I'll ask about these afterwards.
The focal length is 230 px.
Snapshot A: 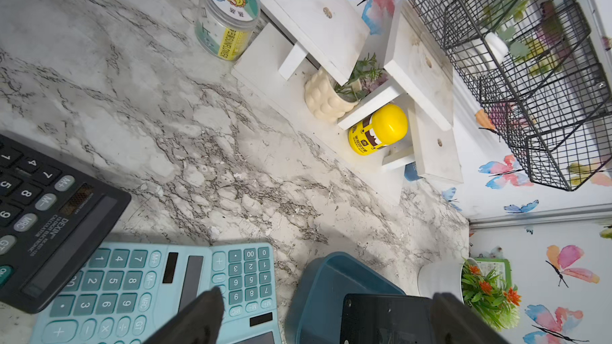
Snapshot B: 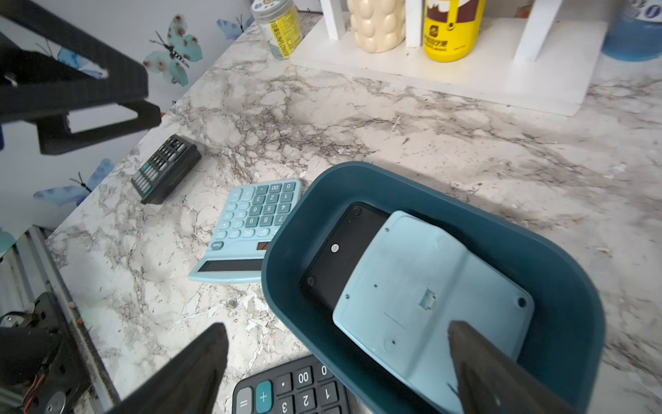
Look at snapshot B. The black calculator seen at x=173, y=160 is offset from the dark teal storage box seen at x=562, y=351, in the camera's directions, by 44.4 cm to the left, 17.1 cm up and 24.5 cm forward.
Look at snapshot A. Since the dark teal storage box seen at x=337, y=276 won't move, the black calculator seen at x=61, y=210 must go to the right in the image to meet it.
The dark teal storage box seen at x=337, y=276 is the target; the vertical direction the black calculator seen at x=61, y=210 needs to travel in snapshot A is down.
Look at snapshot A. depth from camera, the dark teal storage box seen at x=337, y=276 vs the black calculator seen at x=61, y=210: farther
